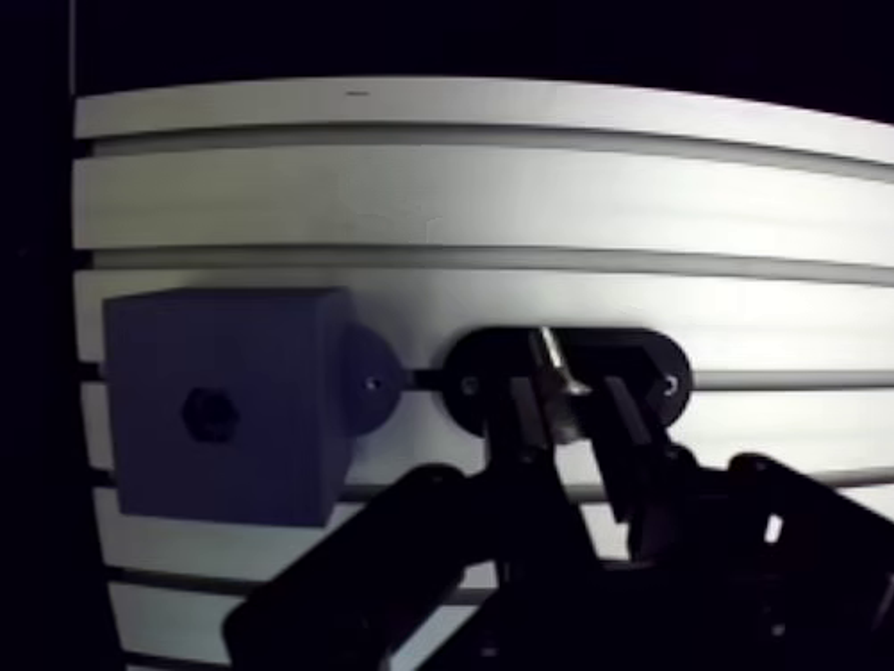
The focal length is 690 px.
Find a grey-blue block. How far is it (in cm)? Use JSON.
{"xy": [229, 429], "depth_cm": 21.1}
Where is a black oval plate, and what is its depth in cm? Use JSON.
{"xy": [657, 379], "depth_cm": 26.8}
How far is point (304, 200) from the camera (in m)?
0.271
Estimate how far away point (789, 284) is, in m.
0.277
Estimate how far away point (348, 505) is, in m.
0.287
